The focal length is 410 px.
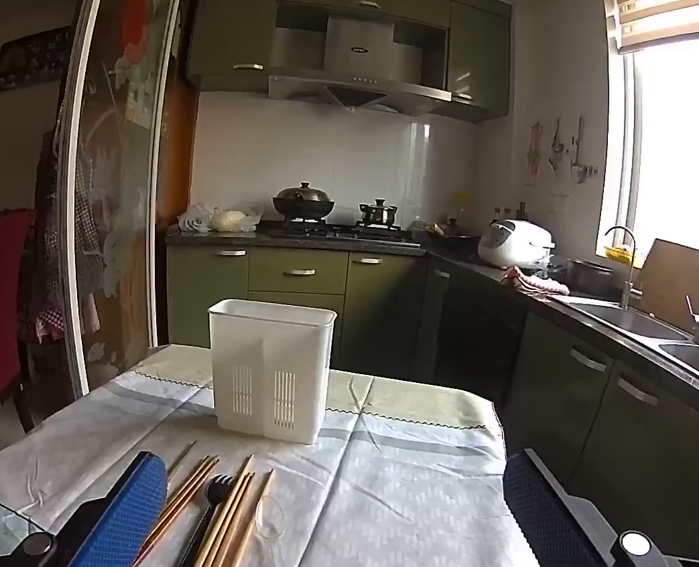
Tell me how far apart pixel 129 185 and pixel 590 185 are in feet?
6.22

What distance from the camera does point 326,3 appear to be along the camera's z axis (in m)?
1.83

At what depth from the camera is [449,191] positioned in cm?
256.9

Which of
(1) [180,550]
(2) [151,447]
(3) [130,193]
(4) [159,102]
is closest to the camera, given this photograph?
(1) [180,550]

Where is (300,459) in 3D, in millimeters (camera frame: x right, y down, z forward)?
(-56, 203, 446)

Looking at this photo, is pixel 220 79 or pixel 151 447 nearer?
pixel 151 447

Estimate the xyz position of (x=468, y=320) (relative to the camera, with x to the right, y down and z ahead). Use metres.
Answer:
(0.467, 0.135, 1.568)

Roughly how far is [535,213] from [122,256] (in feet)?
6.26

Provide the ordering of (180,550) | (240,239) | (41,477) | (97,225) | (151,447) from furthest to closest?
(240,239) > (97,225) > (151,447) > (41,477) > (180,550)

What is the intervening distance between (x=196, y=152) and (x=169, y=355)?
1895 millimetres

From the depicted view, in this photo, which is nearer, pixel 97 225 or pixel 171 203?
pixel 97 225

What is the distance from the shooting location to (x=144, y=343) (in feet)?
5.32

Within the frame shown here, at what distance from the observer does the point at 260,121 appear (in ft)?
7.50

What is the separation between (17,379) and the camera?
1.09 metres

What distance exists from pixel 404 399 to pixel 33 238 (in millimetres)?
1357

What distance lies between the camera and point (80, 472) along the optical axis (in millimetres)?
352

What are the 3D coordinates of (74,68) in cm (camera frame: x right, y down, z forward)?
(-65.5, -56.6, 75.2)

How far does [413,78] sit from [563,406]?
2.15 metres

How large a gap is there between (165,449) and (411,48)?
8.645 ft

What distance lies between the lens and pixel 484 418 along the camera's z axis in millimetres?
582

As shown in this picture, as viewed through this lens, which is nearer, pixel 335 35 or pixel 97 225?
pixel 97 225

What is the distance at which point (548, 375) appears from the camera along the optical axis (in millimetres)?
1056

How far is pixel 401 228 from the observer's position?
100.67 inches
